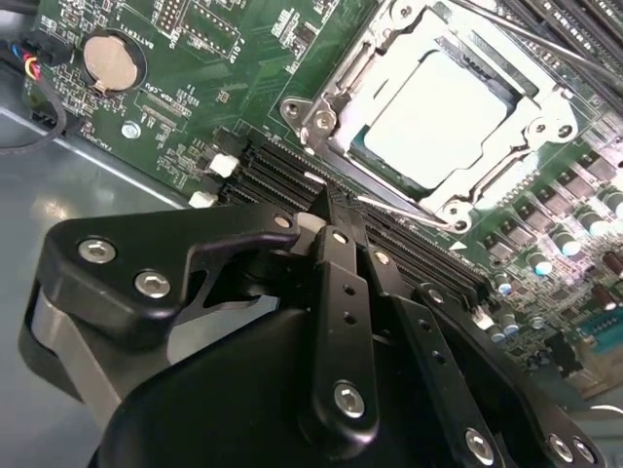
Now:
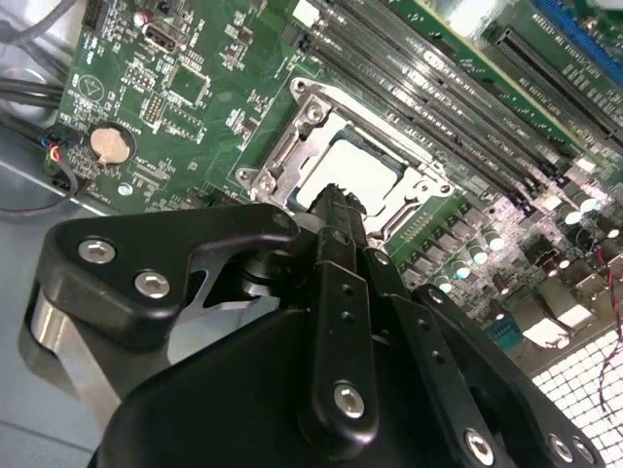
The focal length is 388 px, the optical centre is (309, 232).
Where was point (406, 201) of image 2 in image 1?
[511, 148]
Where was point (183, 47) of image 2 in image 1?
out of view
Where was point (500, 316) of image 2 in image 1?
[612, 305]
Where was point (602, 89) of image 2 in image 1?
out of view
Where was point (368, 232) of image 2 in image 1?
[452, 194]
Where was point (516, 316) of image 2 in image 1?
out of view
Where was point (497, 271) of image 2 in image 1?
[612, 247]
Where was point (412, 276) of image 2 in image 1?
[502, 252]
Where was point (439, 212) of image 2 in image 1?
[549, 165]
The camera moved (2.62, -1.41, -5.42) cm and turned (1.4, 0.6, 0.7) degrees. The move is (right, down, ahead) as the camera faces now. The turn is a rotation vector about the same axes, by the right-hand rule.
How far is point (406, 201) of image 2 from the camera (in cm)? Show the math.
Match in image 1: (511, 148)
Lens distortion: small
Without the rotation = (511, 148) rotated by (-1.4, -0.6, -0.7) degrees = (504, 156)
Shift in x = 504 - 406 = 98 px
Pixels from centre = 504 - 309 = 195 px
Depth = (focal length * move right - pixels from centre * move ahead) / shift = (388 * 2.62 - 195 * (-5.42)) / 98 = (1016.56 - (-1056.9)) / 98 = 2073.46 / 98 = 21.2 cm
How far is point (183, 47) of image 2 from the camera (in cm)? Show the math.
Match in image 1: out of view, so can't triangulate
Depth by eye ≈ 17.6 cm
